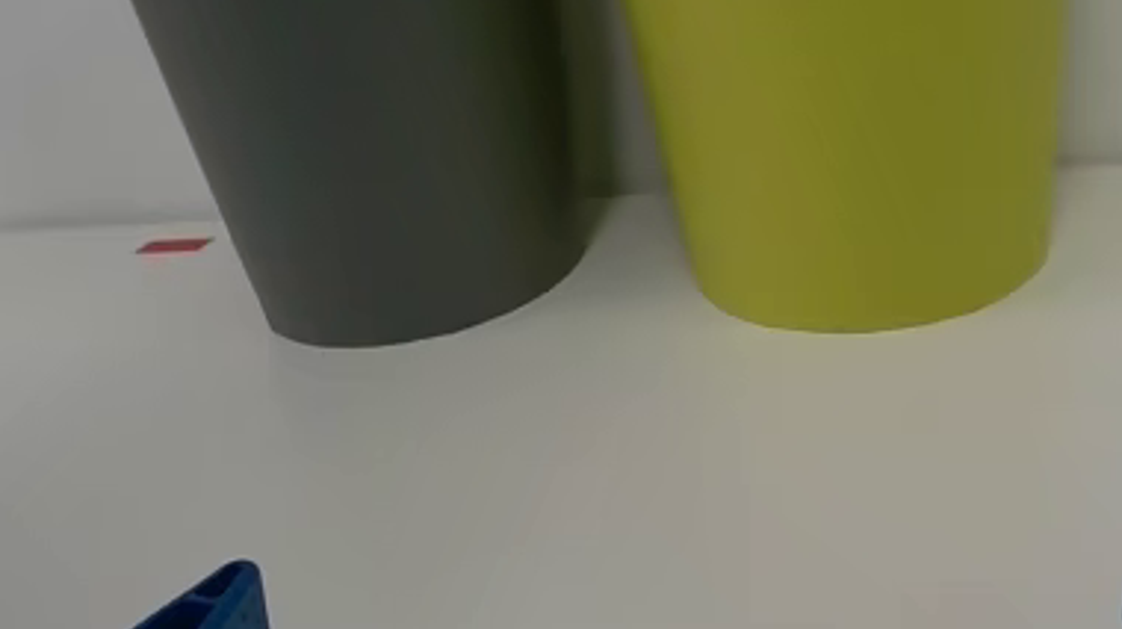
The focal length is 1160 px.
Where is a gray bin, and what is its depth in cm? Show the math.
Location: (361, 39)
Edges: (173, 89), (559, 34)
Apparent size = √((559 − 173)² + (89 − 34)²) = 390 px
Physical size ≈ 16.3 cm
Distance from the camera = focal length × physical size / apparent size = 1160 × 16.3 / 390 = 48.5 cm
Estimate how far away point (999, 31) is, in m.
0.418
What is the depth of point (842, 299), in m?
0.453
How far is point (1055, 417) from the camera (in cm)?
38.3
